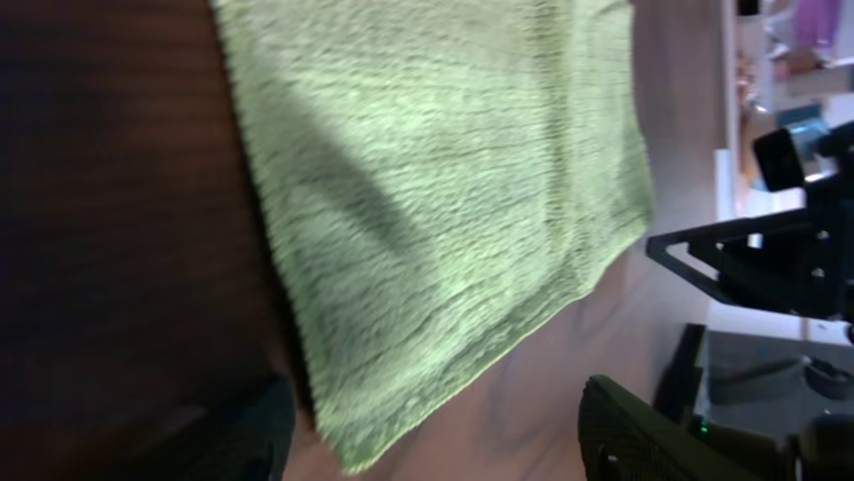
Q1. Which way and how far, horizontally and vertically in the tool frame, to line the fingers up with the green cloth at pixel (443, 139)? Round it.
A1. 1 centimeter to the right / 4 centimeters up

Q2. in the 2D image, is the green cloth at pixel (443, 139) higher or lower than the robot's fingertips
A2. Higher

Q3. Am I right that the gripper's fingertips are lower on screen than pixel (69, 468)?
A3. No

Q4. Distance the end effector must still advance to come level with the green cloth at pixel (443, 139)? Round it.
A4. Roughly 7 centimeters

